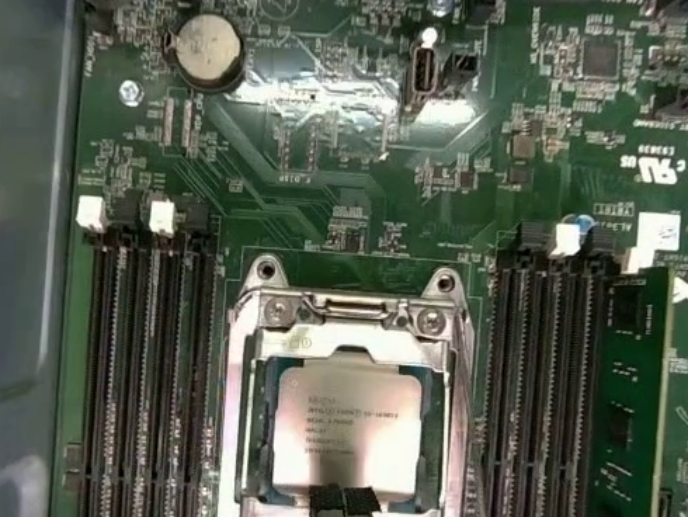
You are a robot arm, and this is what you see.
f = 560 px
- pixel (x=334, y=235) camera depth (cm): 17.4
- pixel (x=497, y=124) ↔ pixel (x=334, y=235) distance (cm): 6.2
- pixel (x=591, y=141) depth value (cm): 18.1
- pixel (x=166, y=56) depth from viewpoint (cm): 17.2
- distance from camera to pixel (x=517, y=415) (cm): 17.2
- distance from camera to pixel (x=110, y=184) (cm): 17.1
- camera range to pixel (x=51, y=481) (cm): 16.4
